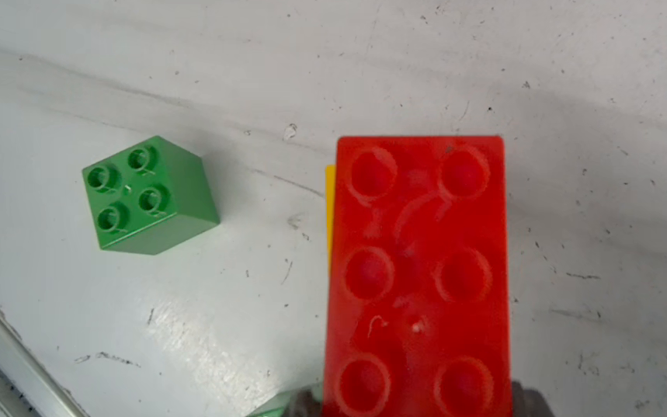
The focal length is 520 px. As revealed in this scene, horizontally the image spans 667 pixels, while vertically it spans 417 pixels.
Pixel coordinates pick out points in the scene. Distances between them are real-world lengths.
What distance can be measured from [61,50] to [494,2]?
8.45 inches

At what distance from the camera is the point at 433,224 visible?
91 millimetres

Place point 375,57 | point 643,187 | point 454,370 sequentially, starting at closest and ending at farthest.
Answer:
point 454,370 → point 643,187 → point 375,57

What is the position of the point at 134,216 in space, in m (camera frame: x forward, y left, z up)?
(0.214, 0.072, -0.001)

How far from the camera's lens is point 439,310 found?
0.291ft

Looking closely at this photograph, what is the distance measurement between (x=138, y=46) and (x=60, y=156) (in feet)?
0.194

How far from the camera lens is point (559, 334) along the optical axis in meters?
0.211

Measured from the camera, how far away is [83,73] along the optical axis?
0.894 ft

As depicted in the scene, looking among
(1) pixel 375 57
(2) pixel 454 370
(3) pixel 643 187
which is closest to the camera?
(2) pixel 454 370

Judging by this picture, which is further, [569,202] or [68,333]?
[68,333]

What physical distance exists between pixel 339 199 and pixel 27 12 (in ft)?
0.859

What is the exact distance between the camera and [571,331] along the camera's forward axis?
0.210 metres

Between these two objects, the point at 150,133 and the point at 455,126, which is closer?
the point at 455,126

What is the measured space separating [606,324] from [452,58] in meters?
0.127

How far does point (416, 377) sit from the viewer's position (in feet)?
0.290

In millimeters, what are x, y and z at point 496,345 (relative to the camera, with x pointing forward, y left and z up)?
(86, -27, -21)

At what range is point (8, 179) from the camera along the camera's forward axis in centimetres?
27.2

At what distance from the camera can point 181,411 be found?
0.240 metres

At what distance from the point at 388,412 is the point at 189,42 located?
0.220 m

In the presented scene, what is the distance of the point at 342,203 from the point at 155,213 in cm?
13.5

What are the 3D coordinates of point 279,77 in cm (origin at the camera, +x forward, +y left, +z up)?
(25.2, 2.4, 5.9)

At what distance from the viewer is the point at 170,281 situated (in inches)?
9.79

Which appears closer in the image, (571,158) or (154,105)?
(571,158)
